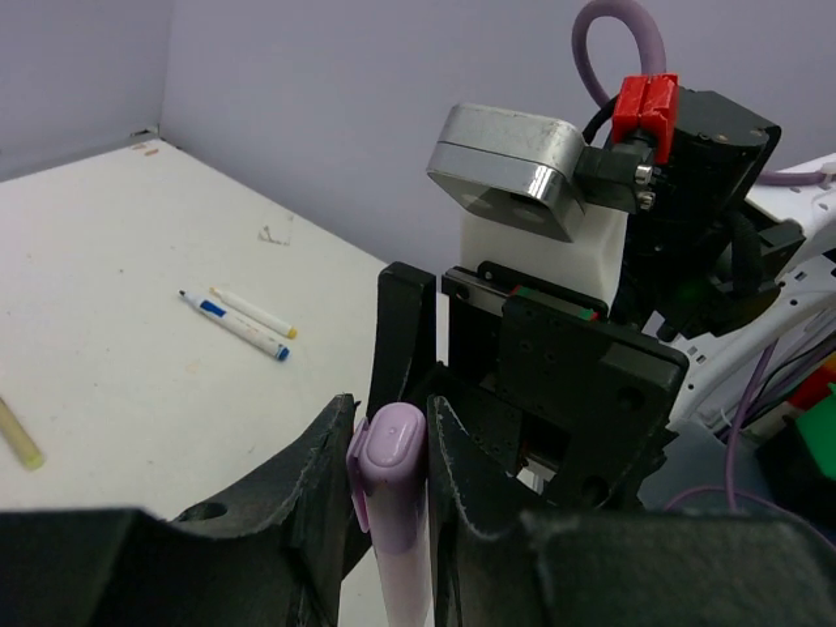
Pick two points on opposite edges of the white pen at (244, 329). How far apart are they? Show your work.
True size ≈ 14.2 cm
Edges: (180, 290), (287, 355)
Size in pixels = sqrt((287 - 180)^2 + (355 - 290)^2) = 125 px
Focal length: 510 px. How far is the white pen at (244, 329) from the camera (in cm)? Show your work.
Depth = focal length * true size / size in pixels = 510 * 14.2 / 125 = 57.9 cm
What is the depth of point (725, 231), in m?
0.231
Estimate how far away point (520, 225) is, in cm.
16.6
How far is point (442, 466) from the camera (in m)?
0.093
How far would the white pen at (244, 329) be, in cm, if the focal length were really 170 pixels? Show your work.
Depth = focal length * true size / size in pixels = 170 * 14.2 / 125 = 19.3 cm
